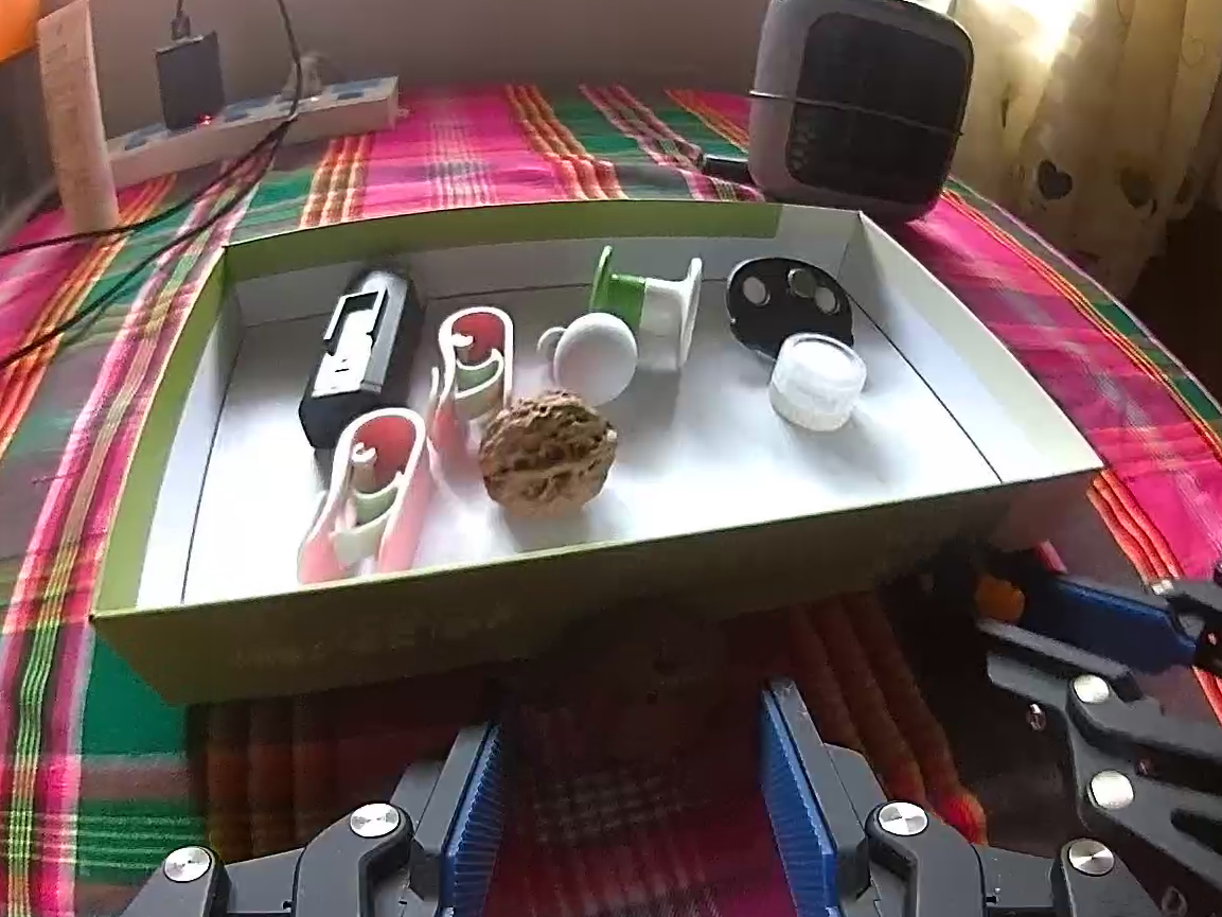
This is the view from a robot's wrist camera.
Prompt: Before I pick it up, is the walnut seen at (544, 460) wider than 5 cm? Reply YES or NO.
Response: NO

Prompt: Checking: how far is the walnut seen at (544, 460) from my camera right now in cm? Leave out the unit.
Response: 13.9

